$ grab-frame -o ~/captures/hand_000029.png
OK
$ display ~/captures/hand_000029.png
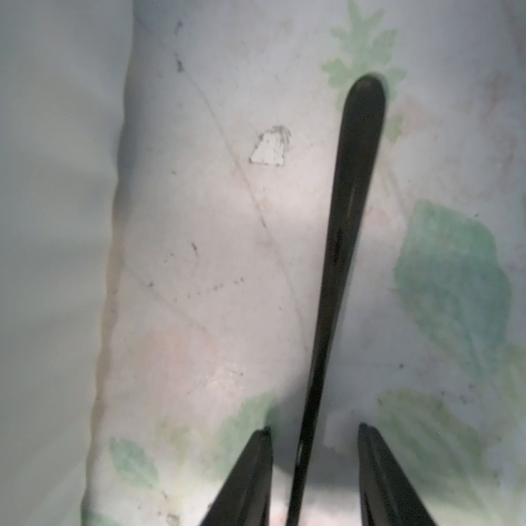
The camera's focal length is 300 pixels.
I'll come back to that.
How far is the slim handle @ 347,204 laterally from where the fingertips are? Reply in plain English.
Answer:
1.1cm right.
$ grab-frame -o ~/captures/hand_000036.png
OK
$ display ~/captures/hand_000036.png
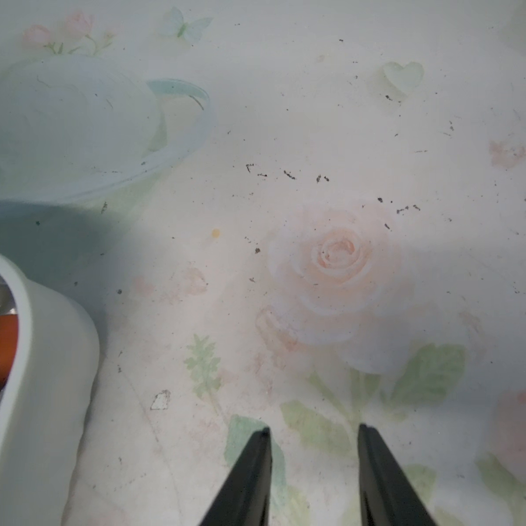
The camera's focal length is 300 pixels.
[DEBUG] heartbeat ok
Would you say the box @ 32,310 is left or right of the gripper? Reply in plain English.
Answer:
The box @ 32,310? left.
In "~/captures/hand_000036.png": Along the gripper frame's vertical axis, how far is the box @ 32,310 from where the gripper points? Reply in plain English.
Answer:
1.5cm up in the wrist view.
